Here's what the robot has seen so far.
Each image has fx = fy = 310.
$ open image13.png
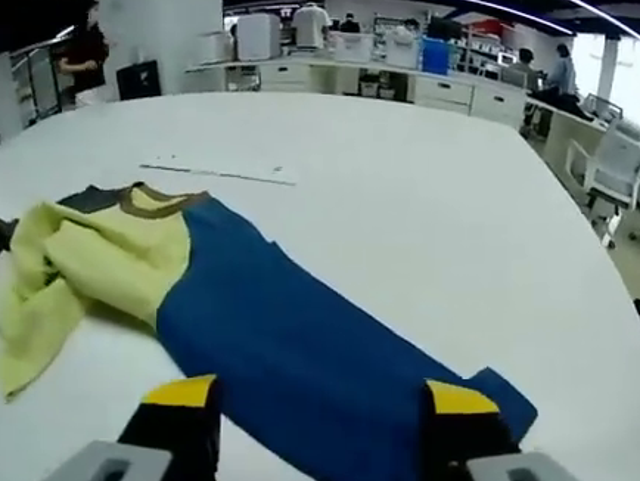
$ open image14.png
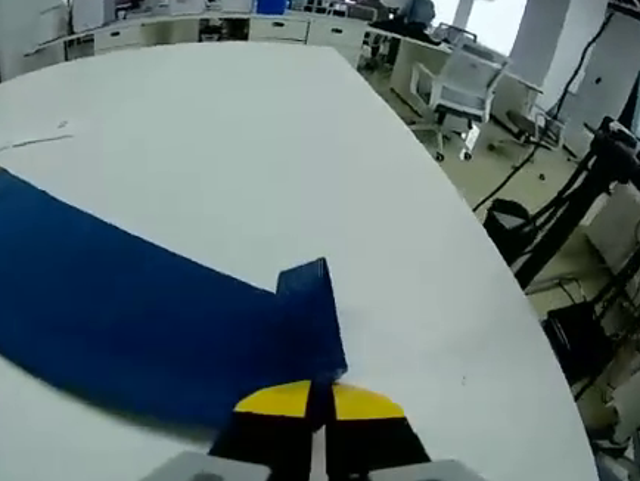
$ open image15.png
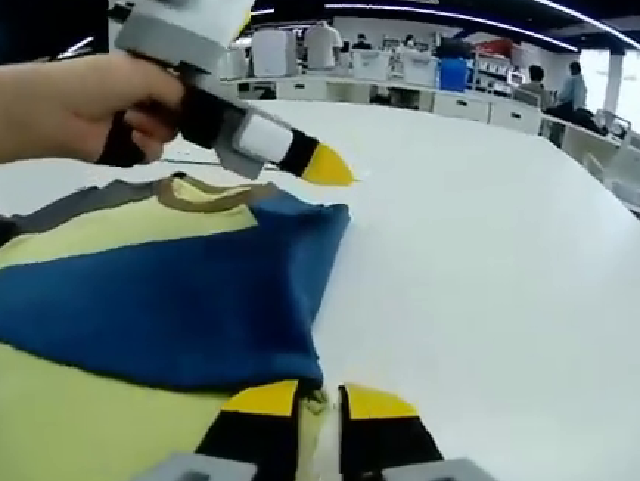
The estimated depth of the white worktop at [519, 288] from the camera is 18.3 centimeters.
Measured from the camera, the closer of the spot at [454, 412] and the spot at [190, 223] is the spot at [454, 412].
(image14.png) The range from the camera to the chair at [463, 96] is 180.9 centimeters.
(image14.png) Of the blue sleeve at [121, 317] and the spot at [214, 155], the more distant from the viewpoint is the spot at [214, 155].
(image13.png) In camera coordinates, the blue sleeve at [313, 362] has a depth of 19.4 centimeters.
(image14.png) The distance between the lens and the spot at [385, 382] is 15.9 centimeters.
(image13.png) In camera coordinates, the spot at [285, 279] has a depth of 25.5 centimeters.
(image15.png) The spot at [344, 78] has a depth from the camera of 201.7 centimeters.
